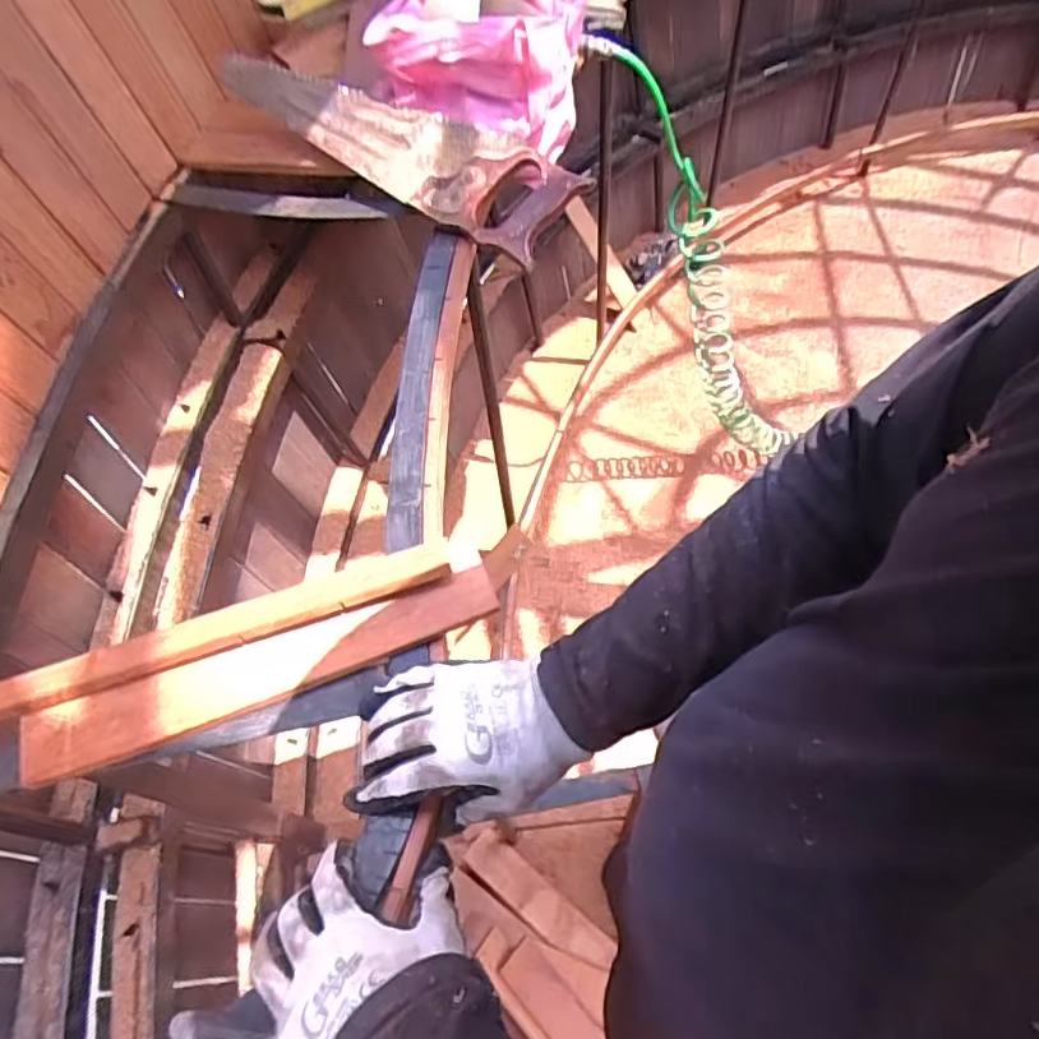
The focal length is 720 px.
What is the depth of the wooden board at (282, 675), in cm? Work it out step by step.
Endpoints: (17, 759), (490, 579)
Real size ≈ 35.3 cm
Size in pixels = sqrt((490 - 17)^2 + (759 - 579)^2) = 506 px
Depth = focal length * real size / size in pixels = 720 * 35.3 / 506 = 50.2 cm
